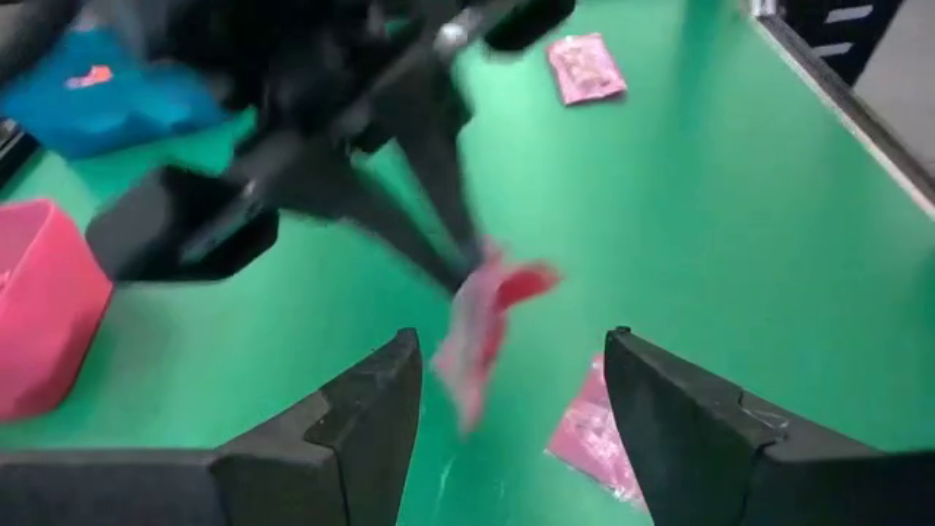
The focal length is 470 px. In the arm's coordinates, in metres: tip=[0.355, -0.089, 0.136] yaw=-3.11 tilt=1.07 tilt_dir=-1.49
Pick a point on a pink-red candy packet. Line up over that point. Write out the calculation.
Pink-red candy packet: pixel (501, 285)
Where the gripper would land: (524, 509)
Gap right in the image: about -0.003 m
Gap up in the image: about 0.042 m
Image right, in the arm's axes = (cos(yaw), sin(yaw)) = (cos(-3.11), sin(-3.11)) = (-1.000, -0.032)
Image up, in the arm's axes = (-sin(yaw), cos(yaw)) = (0.032, -1.000)
Move = gap right * image right + gap up * image up = -0.003 * (-1.000, -0.032) + 0.042 * (0.032, -1.000) = (0.004, -0.042) m
Target = tip + move = (0.355, -0.089) + (0.004, -0.042) = (0.359, -0.131) m
Length of the move = sqrt(0.004^2 + (-0.042)^2) = 0.042 m
Lined up before moving (within 0.02 m)? 0.042 >= 0.02, so no
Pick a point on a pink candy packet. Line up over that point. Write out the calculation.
Pink candy packet: pixel (589, 78)
Where the gripper would land: (524, 509)
Gap right in the image: about 0.082 m
Gap up in the image: about 0.340 m
Image right, in the arm's axes = (cos(yaw), sin(yaw)) = (cos(-3.11), sin(-3.11)) = (-1.000, -0.032)
Image up, in the arm's axes = (-sin(yaw), cos(yaw)) = (0.032, -1.000)
Move = gap right * image right + gap up * image up = 0.082 * (-1.000, -0.032) + 0.340 * (0.032, -1.000) = (-0.071, -0.343) m
Target = tip + move = (0.355, -0.089) + (-0.071, -0.343) = (0.284, -0.432) m
Length of the move = sqrt((-0.071)^2 + (-0.343)^2) = 0.350 m
Lined up before moving (within 0.02 m)? 0.350 >= 0.02, so no
